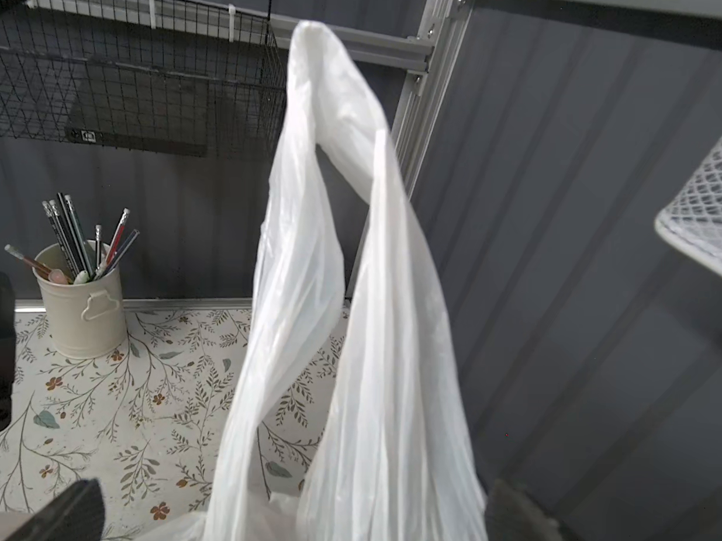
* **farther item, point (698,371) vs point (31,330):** Point (31,330).
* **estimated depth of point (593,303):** 38.4cm.
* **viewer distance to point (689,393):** 31.7cm.
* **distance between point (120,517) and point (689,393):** 47.6cm.
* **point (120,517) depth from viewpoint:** 33.6cm.
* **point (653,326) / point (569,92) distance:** 21.1cm.
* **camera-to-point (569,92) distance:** 41.1cm.
